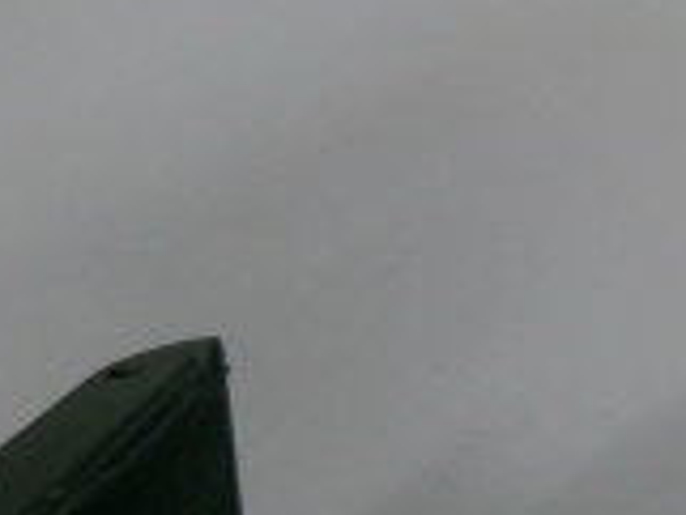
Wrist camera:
<question>The spot at (240,6) closer than 29 centimetres to the lens?</question>
<answer>Yep.</answer>
<question>The spot at (266,270) closer than 9 centimetres to the lens?</question>
<answer>Nope.</answer>
<question>The spot at (6,155) closer than 10 centimetres to the lens?</question>
<answer>Nope.</answer>
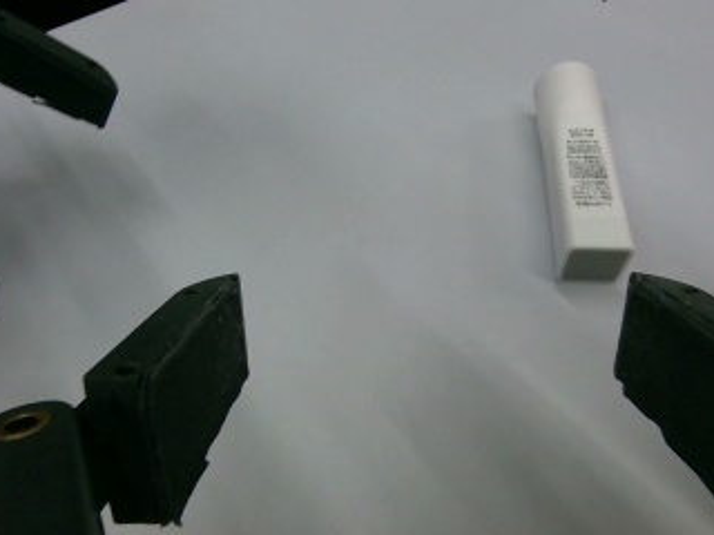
<question>The spot at (634,119) closer than 8.6 centimetres to the lens?</question>
<answer>Nope.</answer>
<question>The spot at (280,495) closer than 17 centimetres to the lens?</question>
<answer>Yep.</answer>
<question>The spot at (222,264) closer than 30 centimetres to the lens?</question>
<answer>Yep.</answer>
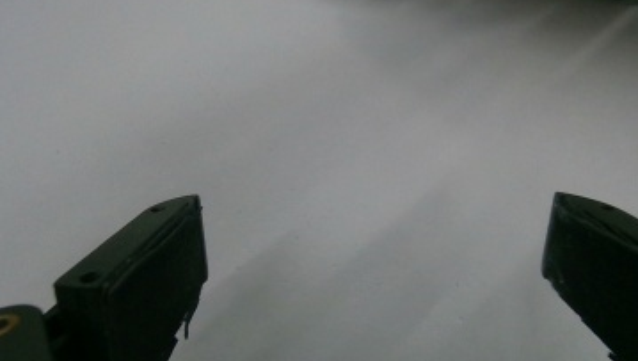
<question>The spot at (358,175) closer than 27 centimetres to the lens?</question>
<answer>Yep.</answer>
<question>The spot at (112,155) closer than 6.9 centimetres to the lens?</question>
<answer>Nope.</answer>
<question>The spot at (79,210) closer than 6 centimetres to the lens?</question>
<answer>Nope.</answer>
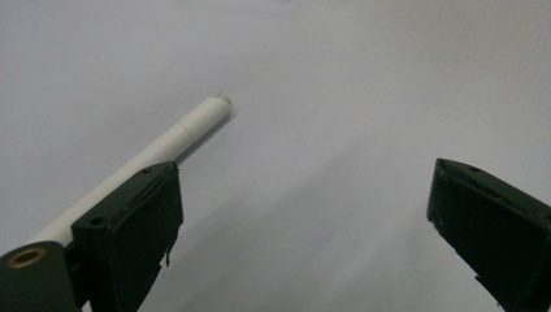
<question>The spot at (285,20) closer than 50 centimetres to the lens?</question>
<answer>Yep.</answer>
<question>The spot at (137,264) closer than 9 centimetres to the lens?</question>
<answer>Yep.</answer>
<question>The spot at (51,234) closer than 24 centimetres to the lens?</question>
<answer>Yep.</answer>
